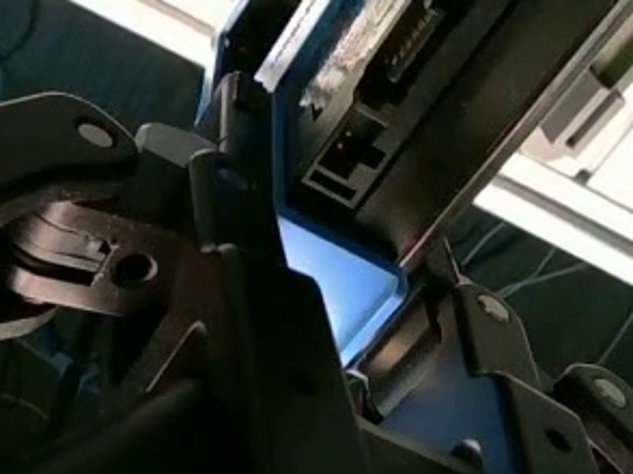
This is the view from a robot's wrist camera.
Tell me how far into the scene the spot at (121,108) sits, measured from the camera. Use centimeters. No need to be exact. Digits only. 132
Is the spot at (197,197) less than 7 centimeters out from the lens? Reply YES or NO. NO
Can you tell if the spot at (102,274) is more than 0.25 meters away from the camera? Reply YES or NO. NO
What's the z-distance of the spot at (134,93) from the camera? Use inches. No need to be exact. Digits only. 51
